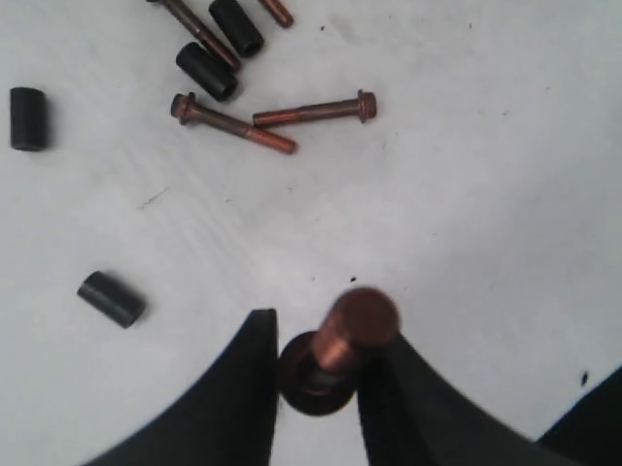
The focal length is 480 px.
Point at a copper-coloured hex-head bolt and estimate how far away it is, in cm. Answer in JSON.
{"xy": [363, 107], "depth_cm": 28.0}
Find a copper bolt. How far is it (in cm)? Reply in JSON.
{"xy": [282, 15], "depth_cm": 29.0}
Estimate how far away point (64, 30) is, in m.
0.29
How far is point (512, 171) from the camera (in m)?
0.30
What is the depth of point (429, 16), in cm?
30.4
